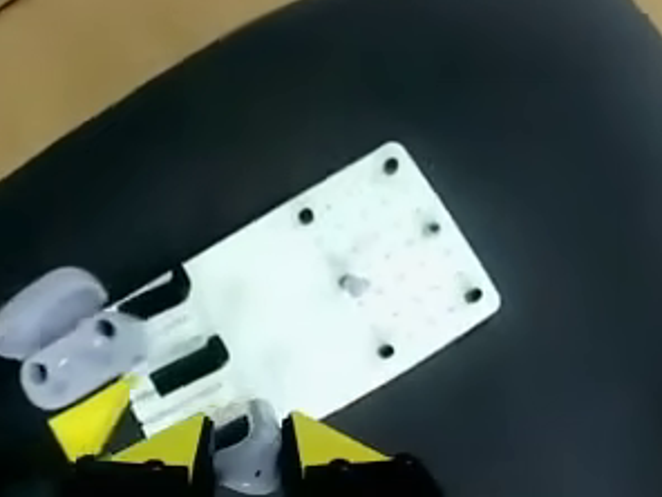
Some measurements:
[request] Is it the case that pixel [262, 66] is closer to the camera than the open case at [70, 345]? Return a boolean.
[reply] False
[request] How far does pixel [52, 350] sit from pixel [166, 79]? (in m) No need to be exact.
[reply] 0.34 m
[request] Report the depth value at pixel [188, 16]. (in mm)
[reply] 1310 mm
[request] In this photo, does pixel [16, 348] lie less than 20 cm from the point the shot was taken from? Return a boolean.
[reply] True
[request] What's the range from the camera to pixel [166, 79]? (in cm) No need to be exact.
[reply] 41 cm
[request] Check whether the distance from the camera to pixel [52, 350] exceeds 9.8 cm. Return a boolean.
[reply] True
